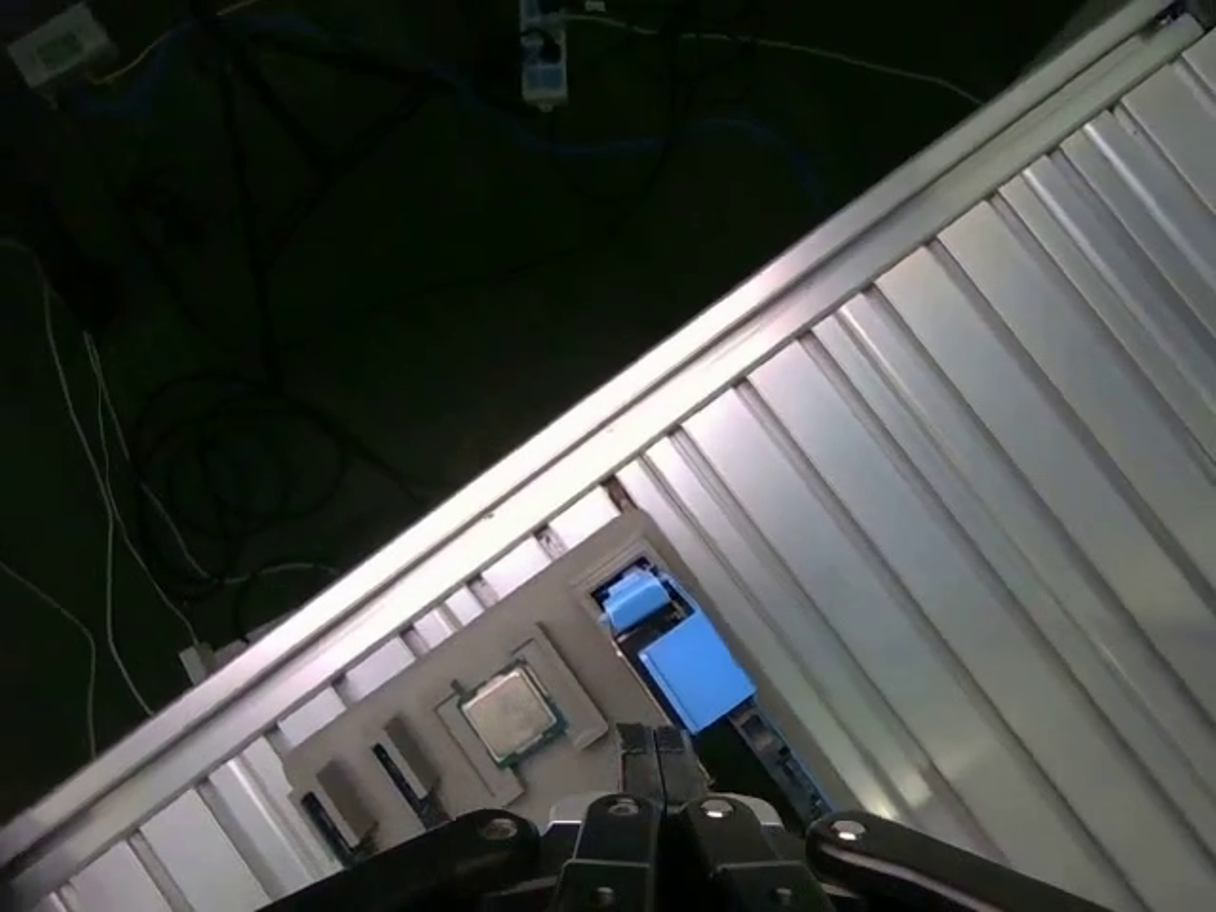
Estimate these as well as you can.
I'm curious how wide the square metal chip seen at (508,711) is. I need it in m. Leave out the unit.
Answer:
0.03
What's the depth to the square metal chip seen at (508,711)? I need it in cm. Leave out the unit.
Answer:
34
